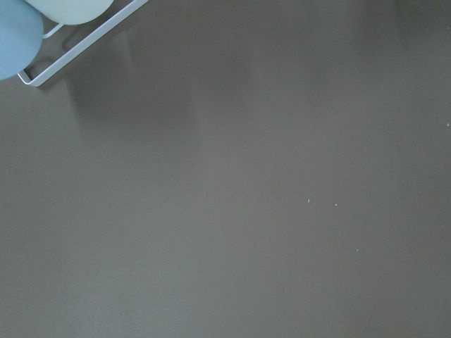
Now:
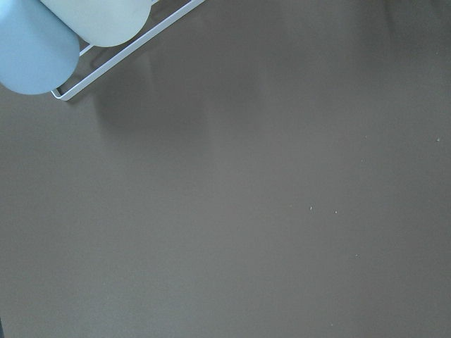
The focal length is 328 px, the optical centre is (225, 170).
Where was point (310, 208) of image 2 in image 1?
[307, 200]
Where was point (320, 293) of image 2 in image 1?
[319, 290]
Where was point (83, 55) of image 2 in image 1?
[53, 35]
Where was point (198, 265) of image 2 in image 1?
[188, 263]
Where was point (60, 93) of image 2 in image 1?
[30, 78]
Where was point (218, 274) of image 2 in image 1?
[210, 272]
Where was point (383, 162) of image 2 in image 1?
[387, 150]
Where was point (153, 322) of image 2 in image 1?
[141, 323]
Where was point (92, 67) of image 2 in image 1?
[64, 49]
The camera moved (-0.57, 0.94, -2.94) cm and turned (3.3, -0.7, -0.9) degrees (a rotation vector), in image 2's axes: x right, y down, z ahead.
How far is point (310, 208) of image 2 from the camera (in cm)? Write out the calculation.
Same point in image 1: (307, 200)
Lens distortion: small
Without the rotation = (307, 200) rotated by (-3.3, 0.7, 0.9) degrees = (311, 221)
Disparity in y = 221 − 208 = 13 px
Pixels from centre = 221 − 170 = 51 px
Depth = (focal length × move down − pixels from centre × move ahead) ÷ disparity = (328 × 0.94 − 51 × (-2.94)) ÷ 13 = (308.32 − (-149.94)) ÷ 13 = 458.26 ÷ 13 = 35.3 cm
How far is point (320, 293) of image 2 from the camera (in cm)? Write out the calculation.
Same point in image 1: (319, 290)
Lens distortion: small
Without the rotation = (319, 290) rotated by (-3.3, 0.7, 0.9) degrees = (324, 314)
Disparity in y = 314 − 293 = 21 px
Pixels from centre = 314 − 170 = 144 px
Depth = (focal length × move down − pixels from centre × move ahead) ÷ disparity = (328 × 0.94 − 144 × (-2.94)) ÷ 21 = (308.32 − (-423.36)) ÷ 21 = 731.68 ÷ 21 = 34.8 cm
